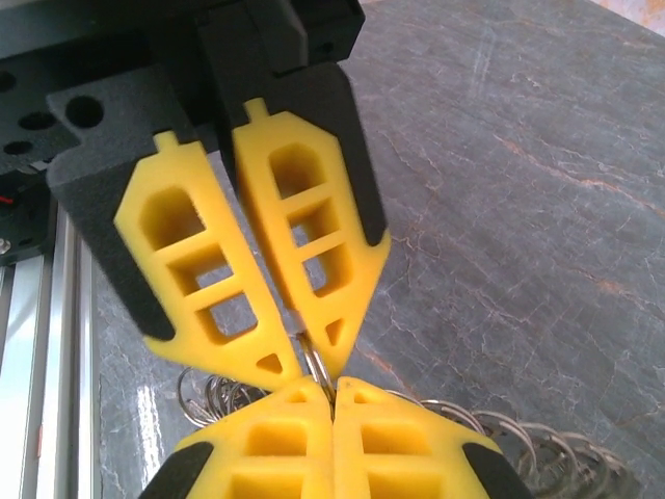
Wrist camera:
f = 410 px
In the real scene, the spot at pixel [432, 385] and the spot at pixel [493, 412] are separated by 3.8 cm, point to point.
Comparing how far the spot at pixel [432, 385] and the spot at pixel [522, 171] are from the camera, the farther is the spot at pixel [522, 171].
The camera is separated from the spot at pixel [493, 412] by 24.4 cm.
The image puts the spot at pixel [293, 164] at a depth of 9.1 cm.
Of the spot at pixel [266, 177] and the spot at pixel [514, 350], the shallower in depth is the spot at pixel [266, 177].
